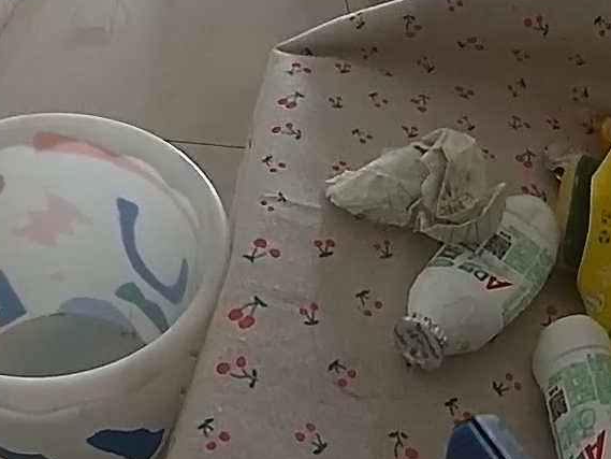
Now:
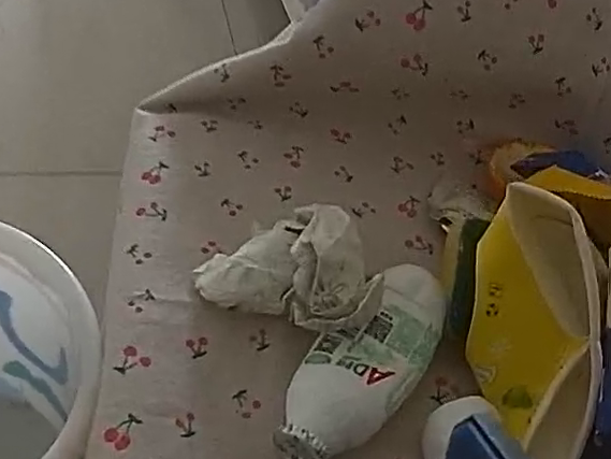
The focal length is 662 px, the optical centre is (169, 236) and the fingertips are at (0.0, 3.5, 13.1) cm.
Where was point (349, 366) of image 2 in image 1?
[470, 270]
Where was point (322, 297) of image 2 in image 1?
[449, 201]
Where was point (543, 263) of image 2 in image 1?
out of view
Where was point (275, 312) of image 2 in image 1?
[400, 223]
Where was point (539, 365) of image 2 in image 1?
out of view
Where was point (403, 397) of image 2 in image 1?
[518, 309]
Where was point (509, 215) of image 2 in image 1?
out of view
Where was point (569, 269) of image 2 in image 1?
out of view
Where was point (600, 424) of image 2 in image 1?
out of view
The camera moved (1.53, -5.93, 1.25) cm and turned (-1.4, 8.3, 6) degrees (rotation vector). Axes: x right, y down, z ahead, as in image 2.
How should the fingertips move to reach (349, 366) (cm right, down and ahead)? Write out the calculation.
Same point in image 1: (470, 270)
Lens distortion: noticeable, but triangulation still works here
With the camera's turn undone = (470, 270) rotated by (1.4, -8.3, -6) degrees = (362, 227)
Parallax in y = 227 - 366 = -139 px
Pixels from centre = 227 - 236 = -9 px
Depth = (focal length * move down - pixels from centre * move ahead) / parallax = (662 * (-5.93) - (-9) * 1.25) / (-139) = (-3925.66 - (-11.25)) / (-139) = -3914.41 / (-139) = 28.2 cm
Right of the camera: about 8.0 cm
Down from the camera: about 5.7 cm
Offset = (right, down, depth) - fingertips = (8.0, 5.7, 28.2) - (0.0, 3.5, 13.1) = (8.0, 2.2, 15.1) cm
Between the fingers? no
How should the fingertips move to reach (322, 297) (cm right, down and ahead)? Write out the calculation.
Same point in image 1: (449, 201)
Lens distortion: noticeable, but triangulation still works here
With the camera's turn undone = (449, 201) rotated by (1.4, -8.3, -6) degrees = (337, 164)
Parallax in y = 164 - 297 = -133 px
Pixels from centre = 164 - 236 = -72 px
Depth = (focal length * move down - pixels from centre * move ahead) / parallax = (662 * (-5.93) - (-72) * 1.25) / (-133) = (-3925.66 - (-90)) / (-133) = -3835.66 / (-133) = 28.8 cm
Right of the camera = (x - centre x) * depth / focal length = (322 - 169) * 28.8 / 662 = 6.7 cm
Down from the camera = (y - centre y) * depth / focal length = (297 - 236) * 28.8 / 662 = 2.7 cm
Offset = (right, down, depth) - fingertips = (6.7, 2.7, 28.8) - (0.0, 3.5, 13.1) = (6.7, -0.8, 15.7) cm
Between the fingers? no
